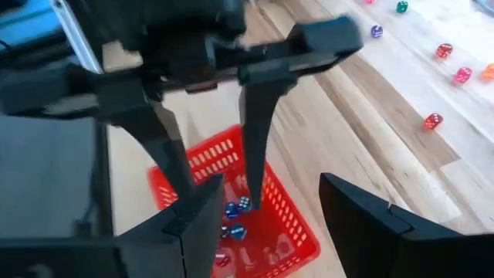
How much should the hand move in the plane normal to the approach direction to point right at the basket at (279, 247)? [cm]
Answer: 1.7 to the right, 14.1 down
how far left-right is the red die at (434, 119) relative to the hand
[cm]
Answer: 21.1 to the right
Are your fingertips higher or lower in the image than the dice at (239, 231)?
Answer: higher
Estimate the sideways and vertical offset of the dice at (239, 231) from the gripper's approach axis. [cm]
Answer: 2.4 to the left, 12.9 down
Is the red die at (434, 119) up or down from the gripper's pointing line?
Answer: down
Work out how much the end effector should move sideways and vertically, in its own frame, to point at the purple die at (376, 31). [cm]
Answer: 18.7 to the right, 7.6 up
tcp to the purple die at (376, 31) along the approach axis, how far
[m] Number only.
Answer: 0.338
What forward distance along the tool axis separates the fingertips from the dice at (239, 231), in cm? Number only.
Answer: 11.8
